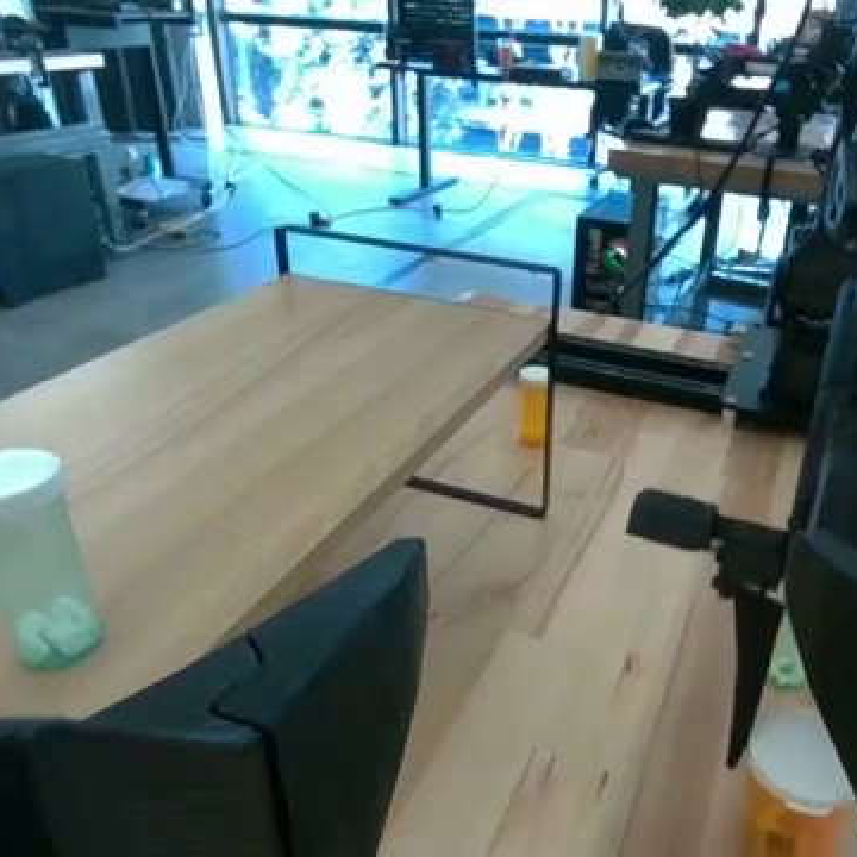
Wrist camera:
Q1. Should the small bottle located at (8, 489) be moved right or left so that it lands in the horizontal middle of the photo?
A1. right

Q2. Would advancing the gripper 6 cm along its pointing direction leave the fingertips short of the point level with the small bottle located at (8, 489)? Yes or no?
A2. yes

